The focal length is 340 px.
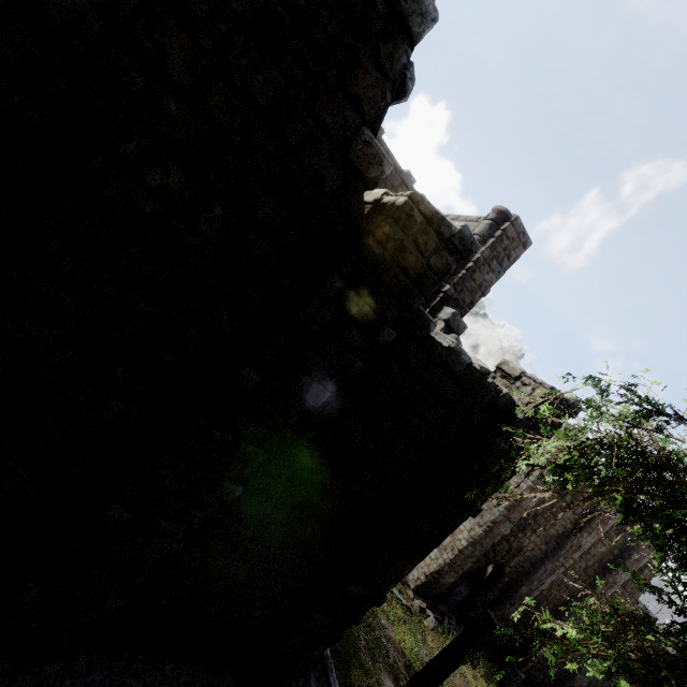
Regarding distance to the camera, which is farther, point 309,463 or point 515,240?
point 515,240

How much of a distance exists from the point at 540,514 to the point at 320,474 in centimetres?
1844

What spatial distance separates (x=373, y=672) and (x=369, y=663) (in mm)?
254

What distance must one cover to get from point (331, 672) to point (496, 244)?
42.7ft

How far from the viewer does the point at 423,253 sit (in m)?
4.76

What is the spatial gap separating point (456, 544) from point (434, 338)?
17.3 meters

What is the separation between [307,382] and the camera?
4.96m

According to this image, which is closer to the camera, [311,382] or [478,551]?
[311,382]

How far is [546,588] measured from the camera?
20.3m

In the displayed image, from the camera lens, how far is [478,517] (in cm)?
1872

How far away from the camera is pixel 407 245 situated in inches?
182

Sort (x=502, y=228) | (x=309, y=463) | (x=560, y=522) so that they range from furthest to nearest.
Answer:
1. (x=560, y=522)
2. (x=502, y=228)
3. (x=309, y=463)

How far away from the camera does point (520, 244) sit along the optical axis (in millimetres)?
11219

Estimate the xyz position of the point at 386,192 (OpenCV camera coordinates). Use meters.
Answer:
(0.63, -2.17, 4.95)

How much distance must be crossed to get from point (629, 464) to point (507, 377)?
4.32 metres

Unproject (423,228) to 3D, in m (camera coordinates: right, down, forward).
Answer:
(1.07, -1.55, 4.61)

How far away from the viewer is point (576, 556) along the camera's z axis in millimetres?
19578

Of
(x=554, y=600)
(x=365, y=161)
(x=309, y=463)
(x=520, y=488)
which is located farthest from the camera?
(x=554, y=600)

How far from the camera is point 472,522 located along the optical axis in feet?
61.6

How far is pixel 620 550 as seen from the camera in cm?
2061

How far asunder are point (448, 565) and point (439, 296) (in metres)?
15.3

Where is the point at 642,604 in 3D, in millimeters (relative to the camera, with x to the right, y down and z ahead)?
(20004, 17490, 22984)

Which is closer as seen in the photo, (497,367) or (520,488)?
(497,367)
